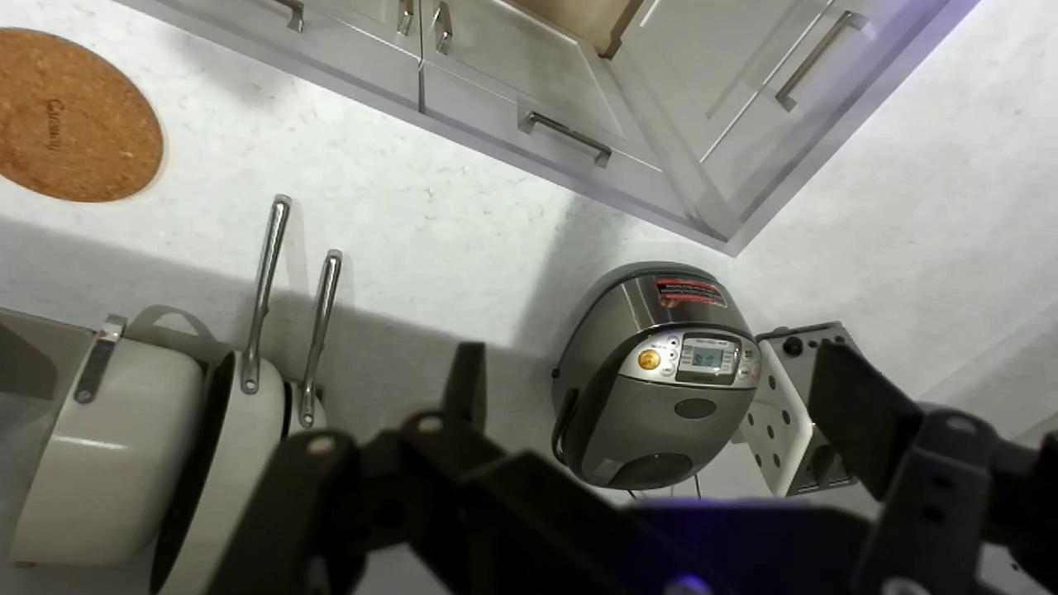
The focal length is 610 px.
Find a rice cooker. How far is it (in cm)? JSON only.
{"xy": [636, 422], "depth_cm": 78.0}
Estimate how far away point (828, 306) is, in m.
0.979
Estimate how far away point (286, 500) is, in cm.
9.3
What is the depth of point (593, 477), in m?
0.861
